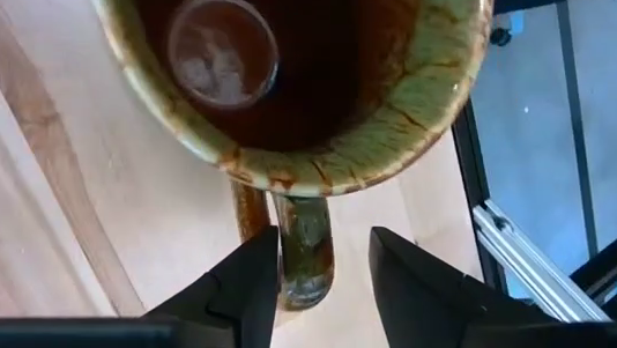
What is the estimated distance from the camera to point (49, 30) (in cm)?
15.5

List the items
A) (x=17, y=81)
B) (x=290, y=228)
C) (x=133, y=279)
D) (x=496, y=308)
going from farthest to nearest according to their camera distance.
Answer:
(x=133, y=279) > (x=17, y=81) > (x=290, y=228) > (x=496, y=308)

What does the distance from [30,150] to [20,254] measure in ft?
0.151

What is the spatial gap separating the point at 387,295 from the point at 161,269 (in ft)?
0.443

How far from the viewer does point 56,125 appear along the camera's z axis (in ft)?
0.522

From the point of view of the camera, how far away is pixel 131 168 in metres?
0.175

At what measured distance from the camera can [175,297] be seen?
0.065 m

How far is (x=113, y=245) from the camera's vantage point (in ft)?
0.571

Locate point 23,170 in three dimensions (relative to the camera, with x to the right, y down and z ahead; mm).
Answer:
(-123, -1, 155)

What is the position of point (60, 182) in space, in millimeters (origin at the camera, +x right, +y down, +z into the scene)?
(-110, 4, 162)

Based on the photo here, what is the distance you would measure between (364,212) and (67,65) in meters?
0.184

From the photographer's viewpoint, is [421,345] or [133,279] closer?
[421,345]

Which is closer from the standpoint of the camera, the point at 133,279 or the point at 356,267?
the point at 133,279

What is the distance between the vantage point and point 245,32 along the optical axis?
0.536 ft

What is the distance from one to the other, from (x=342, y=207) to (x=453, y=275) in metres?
0.167

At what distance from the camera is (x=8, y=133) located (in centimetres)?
15.2

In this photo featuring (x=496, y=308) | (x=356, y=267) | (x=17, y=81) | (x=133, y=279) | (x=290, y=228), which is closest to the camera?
(x=496, y=308)

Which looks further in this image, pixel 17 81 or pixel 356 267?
pixel 356 267

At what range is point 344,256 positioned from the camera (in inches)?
9.63

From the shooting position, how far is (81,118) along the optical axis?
0.163 metres

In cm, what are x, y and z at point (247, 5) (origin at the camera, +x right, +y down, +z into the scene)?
(-2.6, -7.2, 16.1)

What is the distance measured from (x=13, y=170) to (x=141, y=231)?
5.9 cm

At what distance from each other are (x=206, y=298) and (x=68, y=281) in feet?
0.463
